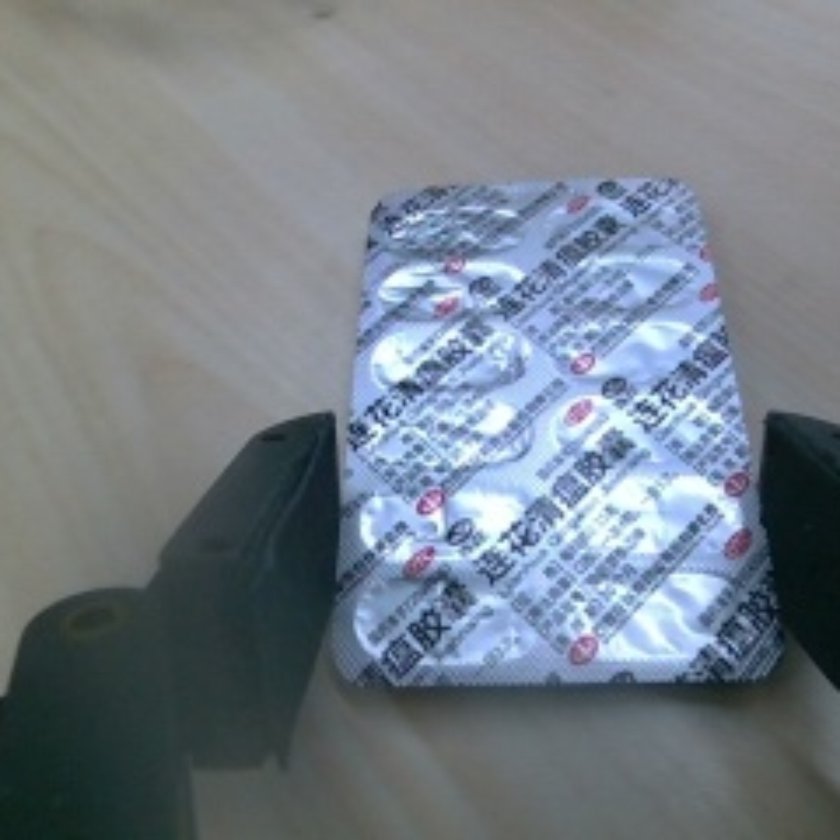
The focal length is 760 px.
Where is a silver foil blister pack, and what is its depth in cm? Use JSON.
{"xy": [551, 544], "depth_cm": 9.1}
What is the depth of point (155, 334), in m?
0.136
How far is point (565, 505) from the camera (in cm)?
9.3
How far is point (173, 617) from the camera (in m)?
0.065
